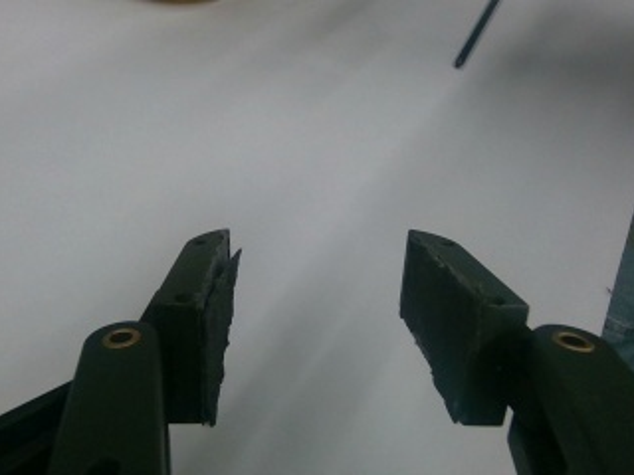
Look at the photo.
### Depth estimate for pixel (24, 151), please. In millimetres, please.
Pixel (24, 151) sits about 196 mm away.

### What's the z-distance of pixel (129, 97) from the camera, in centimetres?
22.5 cm, roughly.

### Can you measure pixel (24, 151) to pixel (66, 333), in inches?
approx 3.9 in

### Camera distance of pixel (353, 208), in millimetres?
I'd say 210 mm.

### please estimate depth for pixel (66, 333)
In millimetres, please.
156 mm from the camera.

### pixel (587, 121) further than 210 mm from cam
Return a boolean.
True

